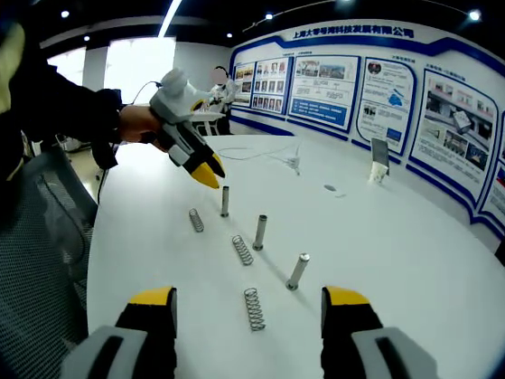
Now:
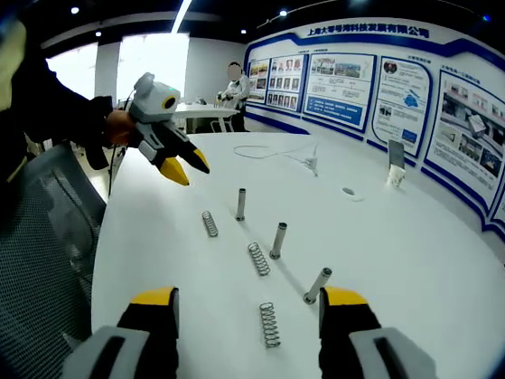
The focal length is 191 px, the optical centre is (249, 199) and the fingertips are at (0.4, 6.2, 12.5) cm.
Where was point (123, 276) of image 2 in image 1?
[116, 273]
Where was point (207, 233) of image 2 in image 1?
[194, 229]
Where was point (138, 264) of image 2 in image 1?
[130, 261]
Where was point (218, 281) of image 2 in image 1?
[205, 272]
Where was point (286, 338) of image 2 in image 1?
[270, 322]
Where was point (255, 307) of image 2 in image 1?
[239, 293]
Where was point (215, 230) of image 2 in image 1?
[201, 226]
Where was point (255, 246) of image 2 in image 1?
[238, 239]
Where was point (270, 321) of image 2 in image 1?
[255, 305]
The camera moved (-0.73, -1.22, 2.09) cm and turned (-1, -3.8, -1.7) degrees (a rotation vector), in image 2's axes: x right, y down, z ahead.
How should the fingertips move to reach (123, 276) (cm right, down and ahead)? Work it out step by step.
Same point in image 1: (116, 273)
Lens distortion: too large to triangulate
Depth by eye ≈ 19.3 cm
Right of the camera ≈ -16.4 cm
Down from the camera ≈ 9.9 cm
Offset = (right, down, depth) - fingertips = (-16.4, 9.9, 19.3) - (0.4, 6.2, 12.5) = (-16.8, 3.7, 6.8) cm
Between the fingers? no
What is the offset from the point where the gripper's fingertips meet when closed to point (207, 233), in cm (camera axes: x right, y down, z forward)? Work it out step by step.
Same point in image 1: (194, 229)
Lens distortion: small
With the camera's turn undone = (194, 229) rotated by (1, 3.8, 1.7) degrees = (207, 224)
Parallax in y = 224 - 233 = -9 px, too small to triangulate
Depth by eye ≈ 29.2 cm
Right of the camera ≈ -6.7 cm
Down from the camera ≈ 5.3 cm
Offset = (right, down, depth) - fingertips = (-6.7, 5.3, 29.2) - (0.4, 6.2, 12.5) = (-7.1, -0.9, 16.7) cm
Between the fingers? no
